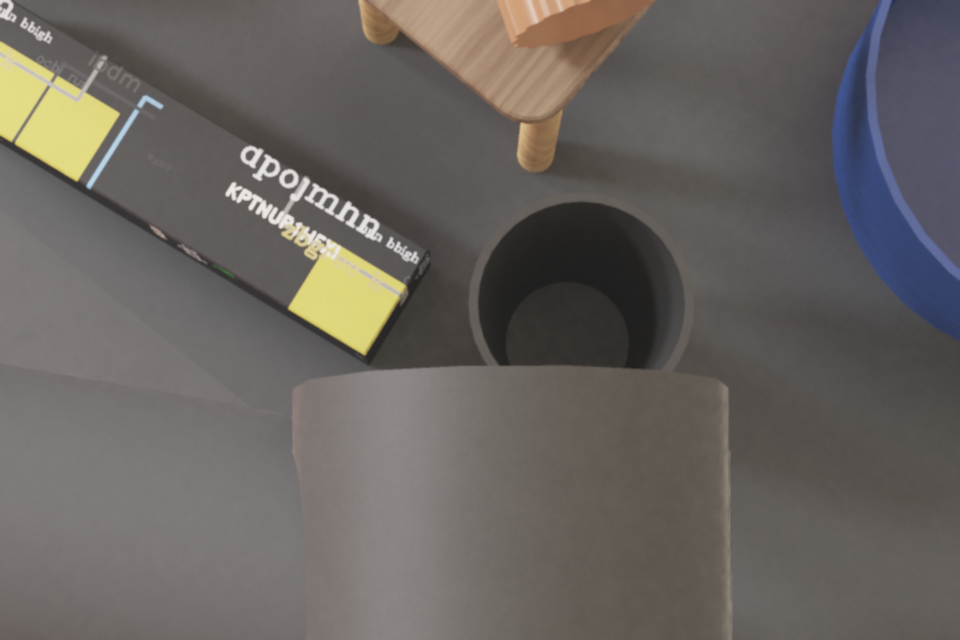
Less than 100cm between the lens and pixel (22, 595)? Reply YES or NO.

YES

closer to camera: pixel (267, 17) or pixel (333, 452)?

pixel (333, 452)

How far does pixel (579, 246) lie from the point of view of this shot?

87cm

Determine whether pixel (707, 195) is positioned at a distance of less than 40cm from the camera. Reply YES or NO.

NO

